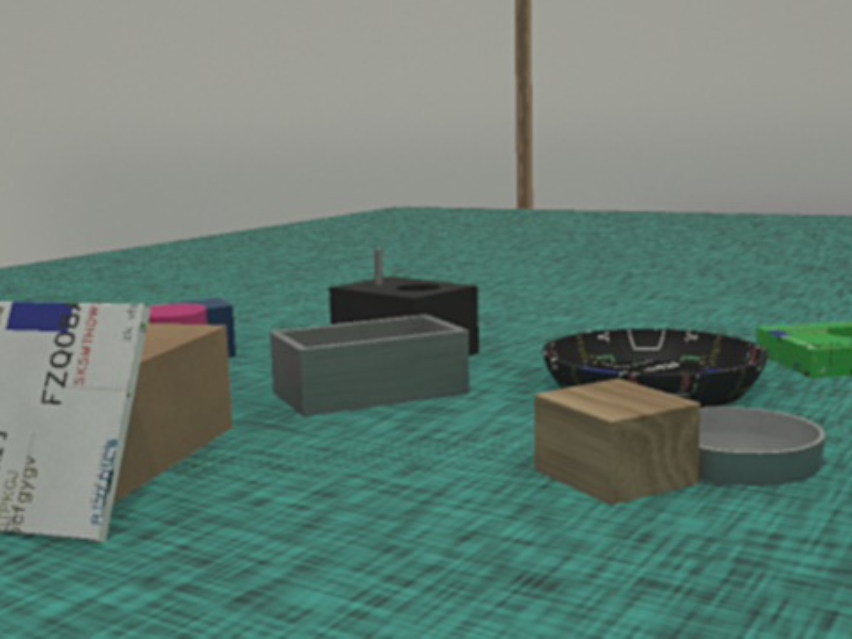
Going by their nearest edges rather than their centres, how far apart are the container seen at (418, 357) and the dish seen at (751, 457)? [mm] 112
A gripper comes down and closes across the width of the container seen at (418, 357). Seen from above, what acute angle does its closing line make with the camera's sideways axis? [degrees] 66
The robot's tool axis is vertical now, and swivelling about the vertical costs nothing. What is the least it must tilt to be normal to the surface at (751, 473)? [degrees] 85
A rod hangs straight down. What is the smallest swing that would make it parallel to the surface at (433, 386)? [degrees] 0
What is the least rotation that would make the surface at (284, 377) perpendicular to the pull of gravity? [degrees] 90
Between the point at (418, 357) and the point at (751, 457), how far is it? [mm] 167
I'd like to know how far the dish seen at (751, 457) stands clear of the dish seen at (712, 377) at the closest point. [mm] 29
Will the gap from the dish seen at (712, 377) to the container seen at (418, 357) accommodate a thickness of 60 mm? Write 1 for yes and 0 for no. 0
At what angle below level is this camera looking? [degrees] 11
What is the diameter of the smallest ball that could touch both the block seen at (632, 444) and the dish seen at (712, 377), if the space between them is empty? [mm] 50
